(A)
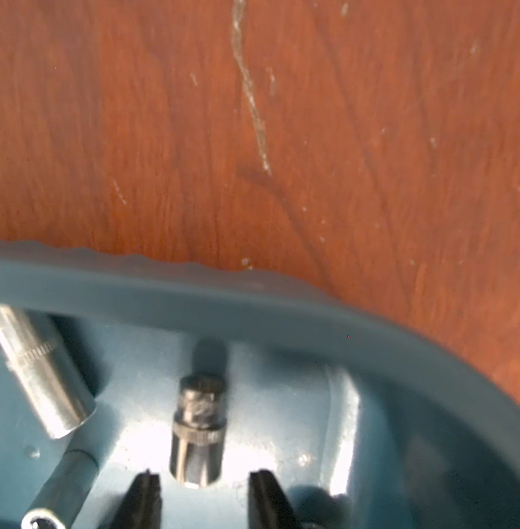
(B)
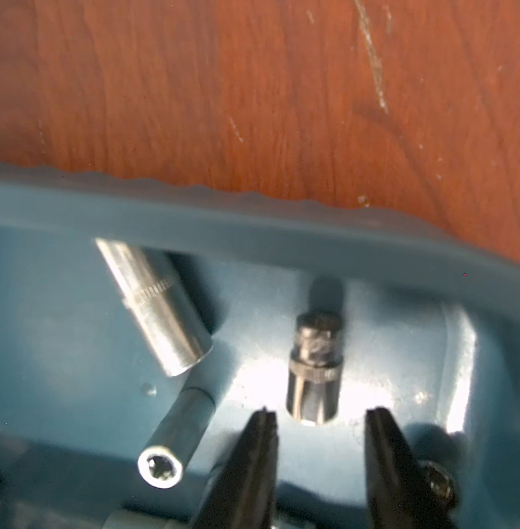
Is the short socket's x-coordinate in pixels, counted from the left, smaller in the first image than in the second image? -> yes
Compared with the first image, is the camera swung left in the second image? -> yes
